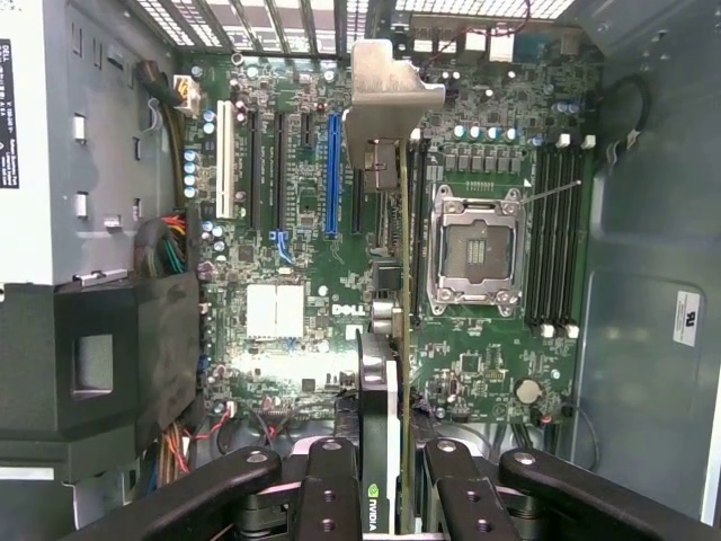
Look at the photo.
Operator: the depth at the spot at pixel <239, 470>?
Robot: 4in
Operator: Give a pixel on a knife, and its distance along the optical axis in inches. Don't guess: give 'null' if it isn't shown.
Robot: null
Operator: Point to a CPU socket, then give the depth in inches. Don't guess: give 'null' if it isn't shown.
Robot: <479, 247>, 14in
